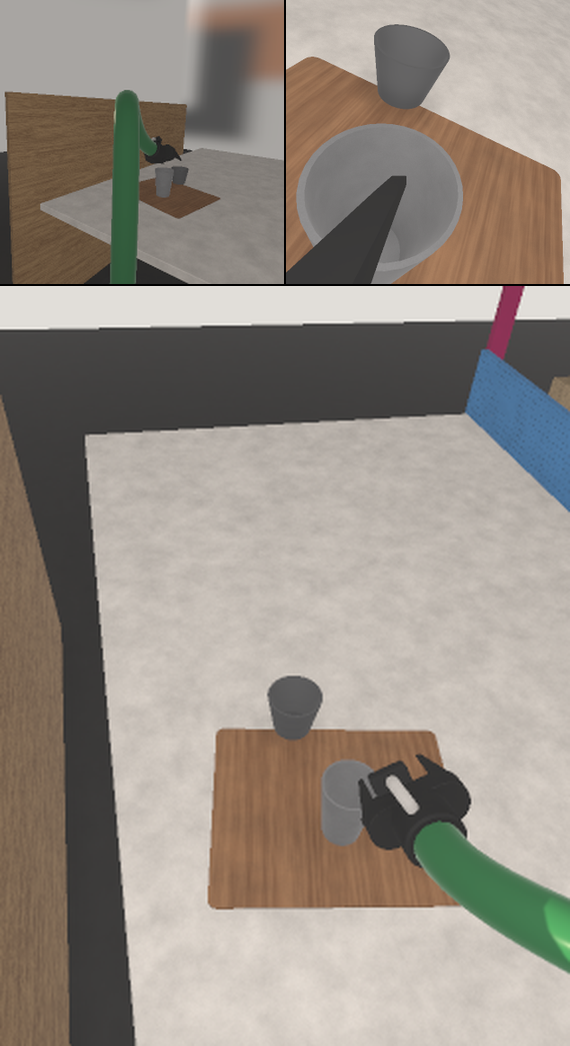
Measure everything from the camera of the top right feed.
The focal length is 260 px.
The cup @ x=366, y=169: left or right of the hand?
Left, as far as I can tell.
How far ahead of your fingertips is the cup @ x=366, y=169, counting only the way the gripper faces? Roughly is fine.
0.07 m from the fingertips.
